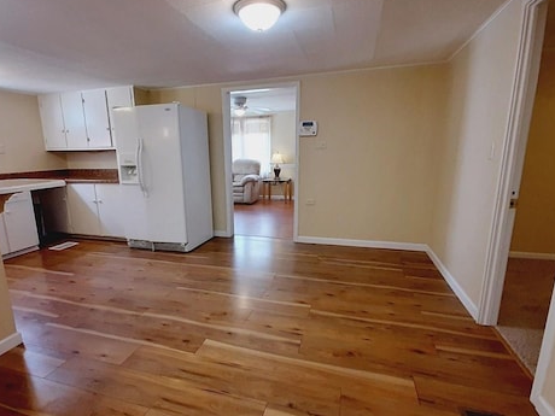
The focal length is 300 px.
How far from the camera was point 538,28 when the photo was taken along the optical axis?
1.92 m

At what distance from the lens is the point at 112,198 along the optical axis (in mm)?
4110

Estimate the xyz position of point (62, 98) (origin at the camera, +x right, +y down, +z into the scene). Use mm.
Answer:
(-3186, -1614, 4282)

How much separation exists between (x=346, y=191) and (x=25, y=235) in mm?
4277

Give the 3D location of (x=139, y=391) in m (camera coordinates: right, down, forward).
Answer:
(-0.77, 1.01, 1.60)

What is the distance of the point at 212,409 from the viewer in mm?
1505

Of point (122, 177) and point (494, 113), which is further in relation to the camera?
point (122, 177)

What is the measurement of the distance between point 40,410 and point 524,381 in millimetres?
2599

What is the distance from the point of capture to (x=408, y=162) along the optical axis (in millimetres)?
3748

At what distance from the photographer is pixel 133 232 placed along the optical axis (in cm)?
403

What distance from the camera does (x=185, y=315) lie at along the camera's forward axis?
2.35 meters

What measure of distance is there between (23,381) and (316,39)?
3.20 m

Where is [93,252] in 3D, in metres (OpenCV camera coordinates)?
(-2.45, 0.59, 3.83)

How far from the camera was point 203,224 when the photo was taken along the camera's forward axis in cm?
423

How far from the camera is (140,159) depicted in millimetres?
3641

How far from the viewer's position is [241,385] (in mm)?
1664

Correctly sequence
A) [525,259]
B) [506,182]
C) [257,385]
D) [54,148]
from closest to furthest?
[257,385] → [506,182] → [525,259] → [54,148]

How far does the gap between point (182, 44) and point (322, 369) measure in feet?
8.97

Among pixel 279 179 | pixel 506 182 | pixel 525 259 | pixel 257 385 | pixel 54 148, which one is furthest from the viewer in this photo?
pixel 279 179

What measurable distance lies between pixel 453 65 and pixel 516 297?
7.58 feet

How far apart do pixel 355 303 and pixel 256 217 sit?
3.49m

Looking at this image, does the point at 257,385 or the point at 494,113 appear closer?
the point at 257,385

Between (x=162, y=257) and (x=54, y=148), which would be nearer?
(x=162, y=257)
